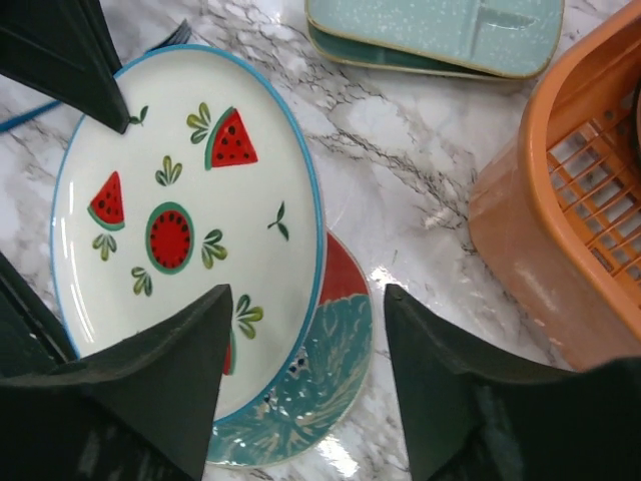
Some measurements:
Which way should the camera turn, left or right, for the watermelon-patterned dish located at (185, 204) to still be visible after whatever is at the centre of the current view has left the frame?
a: left
b: right
a
If a grasp were aimed at the exact centre of this view, on which side of the plate located at (497, 37) would the gripper close, left or right?
a: left
b: right
a
